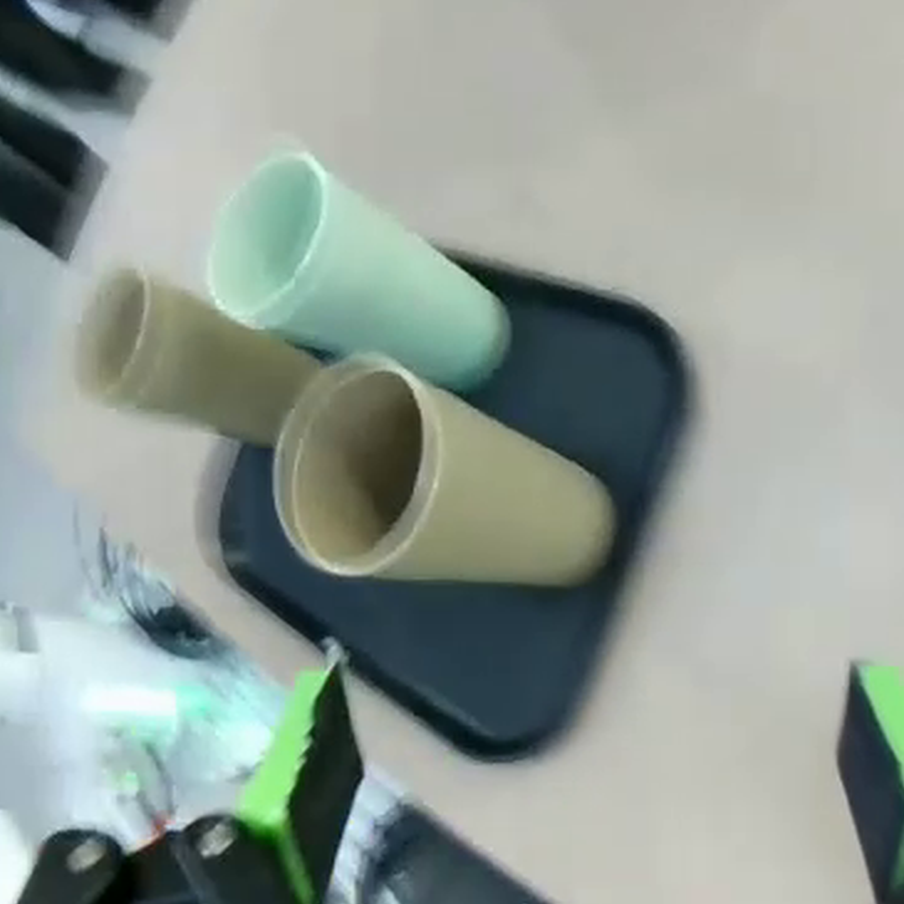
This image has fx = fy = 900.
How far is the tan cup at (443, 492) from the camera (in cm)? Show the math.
Actual span ≈ 7.6 cm
Endpoints: (397, 579), (484, 418)
Span in the image = √((484 - 397)² + (579 - 418)²) = 183 px
Distance = focal length · actual span / span in the image = 900 · 7.6 / 183 = 37.4 cm
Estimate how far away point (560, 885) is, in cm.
44.0
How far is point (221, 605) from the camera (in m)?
0.628
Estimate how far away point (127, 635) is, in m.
0.834
